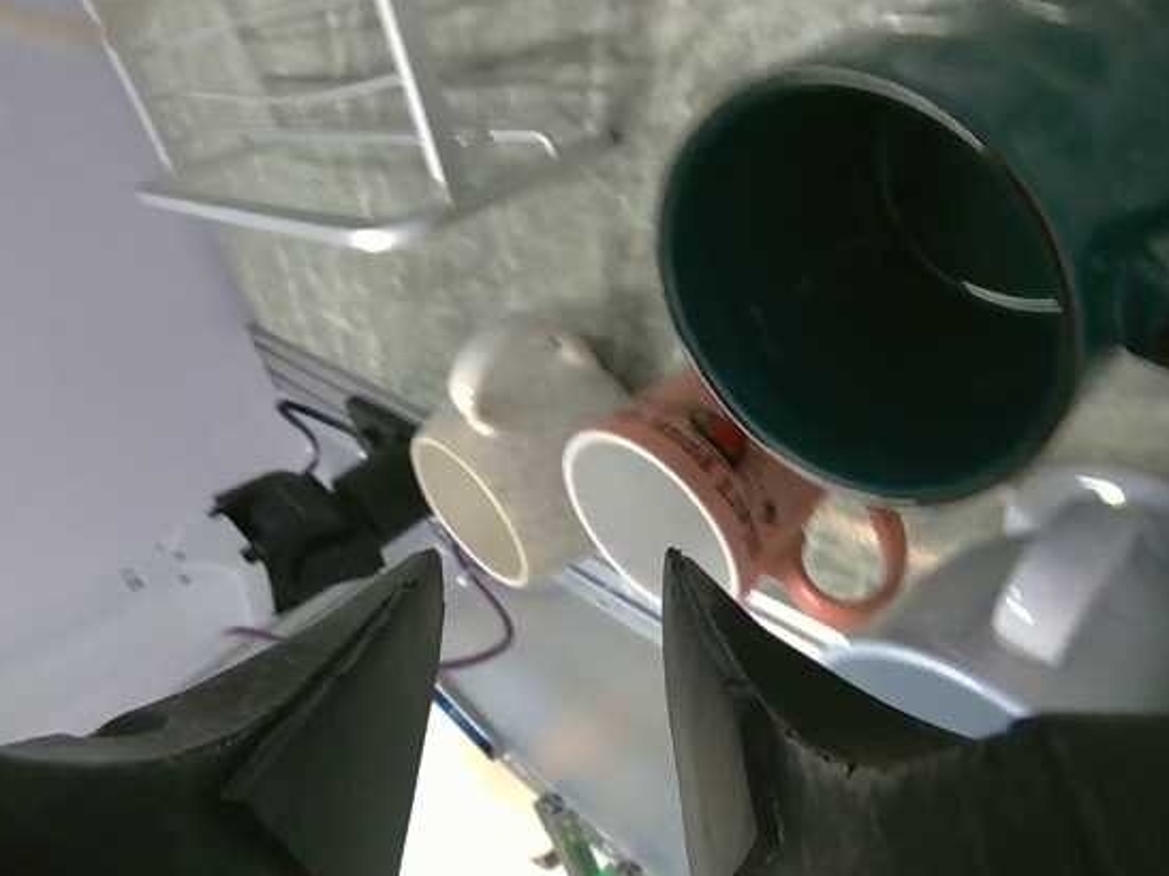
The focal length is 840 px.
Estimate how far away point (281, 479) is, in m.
0.561
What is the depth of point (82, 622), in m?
0.457
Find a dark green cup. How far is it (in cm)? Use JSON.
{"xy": [911, 216], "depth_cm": 21.9}
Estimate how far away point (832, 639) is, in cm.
36.4
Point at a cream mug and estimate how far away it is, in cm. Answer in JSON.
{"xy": [526, 381], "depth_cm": 33.7}
